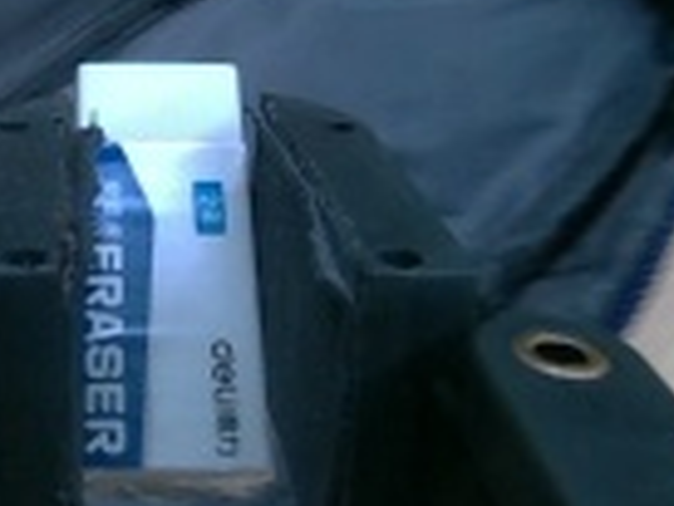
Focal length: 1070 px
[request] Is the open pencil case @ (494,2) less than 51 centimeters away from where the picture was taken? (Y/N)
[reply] Y
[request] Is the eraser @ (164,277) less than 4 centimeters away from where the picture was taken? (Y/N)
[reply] N
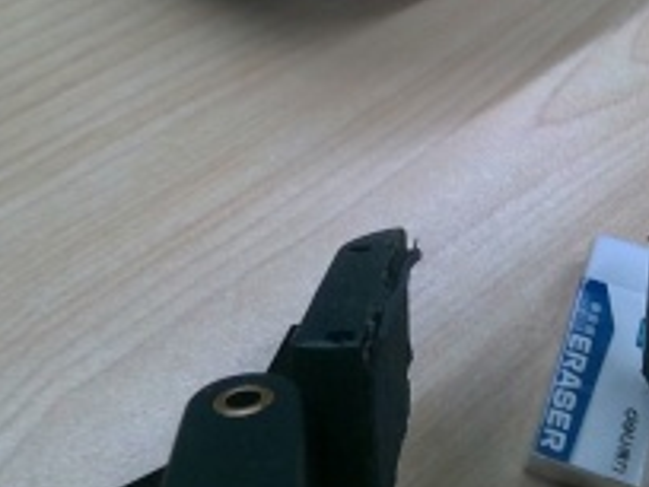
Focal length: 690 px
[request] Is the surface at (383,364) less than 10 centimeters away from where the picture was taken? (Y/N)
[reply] Y
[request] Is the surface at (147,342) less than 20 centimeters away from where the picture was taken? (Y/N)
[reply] Y
